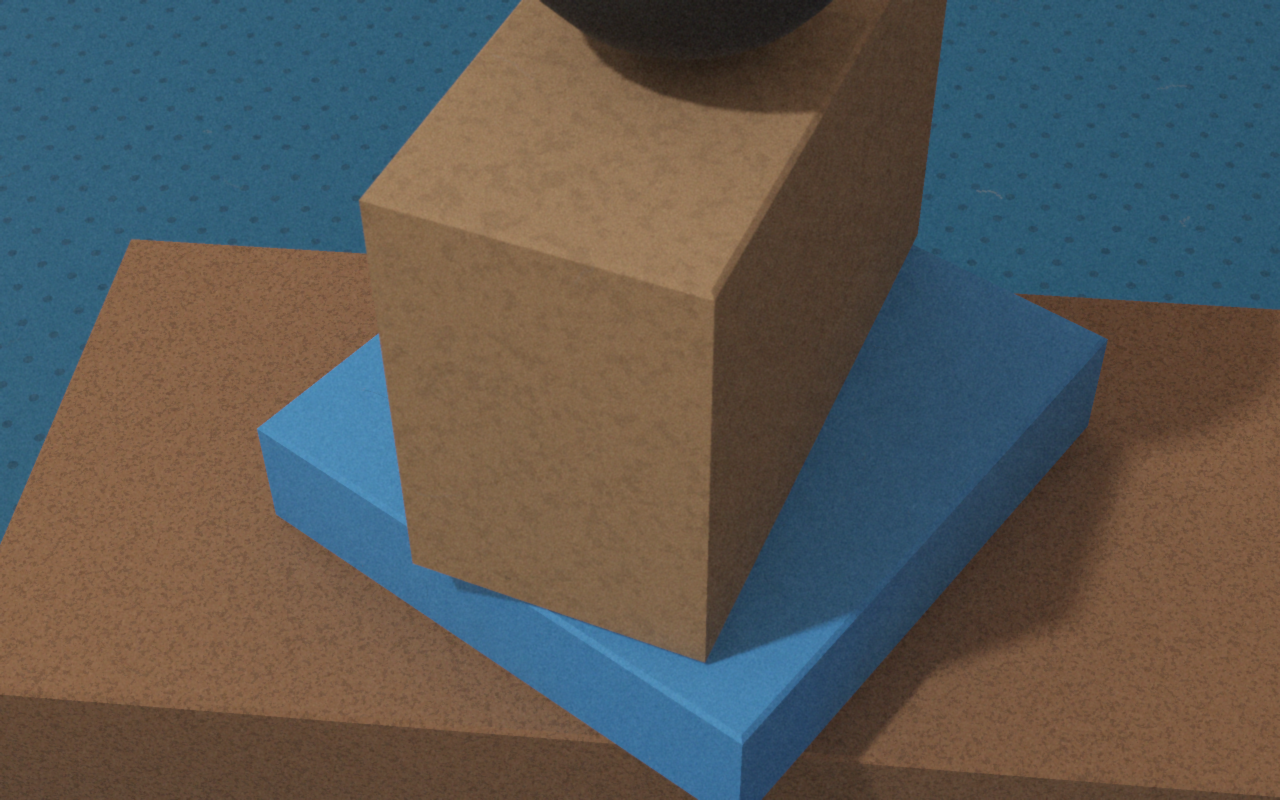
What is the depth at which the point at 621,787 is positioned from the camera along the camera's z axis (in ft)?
1.048

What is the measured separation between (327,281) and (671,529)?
0.140 metres

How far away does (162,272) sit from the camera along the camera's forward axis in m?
0.389

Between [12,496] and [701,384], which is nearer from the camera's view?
[701,384]

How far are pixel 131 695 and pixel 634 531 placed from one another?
9.7 cm

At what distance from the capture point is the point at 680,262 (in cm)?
24.0

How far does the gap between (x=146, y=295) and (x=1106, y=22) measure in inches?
12.09

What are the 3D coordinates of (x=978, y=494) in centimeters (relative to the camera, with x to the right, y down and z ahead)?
(5.6, 1.6, 32.0)

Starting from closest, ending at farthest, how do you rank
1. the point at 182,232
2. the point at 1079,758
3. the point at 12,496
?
1. the point at 1079,758
2. the point at 12,496
3. the point at 182,232

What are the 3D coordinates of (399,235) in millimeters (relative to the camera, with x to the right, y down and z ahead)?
(-31, -21, 252)

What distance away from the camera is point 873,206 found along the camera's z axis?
0.311m

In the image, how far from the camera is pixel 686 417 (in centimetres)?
25.3

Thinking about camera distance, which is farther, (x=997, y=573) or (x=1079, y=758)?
(x=997, y=573)

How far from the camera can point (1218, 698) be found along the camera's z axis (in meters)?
0.314

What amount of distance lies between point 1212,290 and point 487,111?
0.274 meters

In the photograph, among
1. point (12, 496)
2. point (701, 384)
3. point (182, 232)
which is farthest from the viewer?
point (182, 232)

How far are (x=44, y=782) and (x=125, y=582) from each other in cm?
3.9

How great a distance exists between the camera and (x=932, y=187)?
1.674 feet

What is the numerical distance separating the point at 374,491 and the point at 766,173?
3.86 inches

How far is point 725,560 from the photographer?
0.283 metres

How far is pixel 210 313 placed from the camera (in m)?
0.380

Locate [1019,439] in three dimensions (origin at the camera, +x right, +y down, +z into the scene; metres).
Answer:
(0.064, 0.007, 0.324)
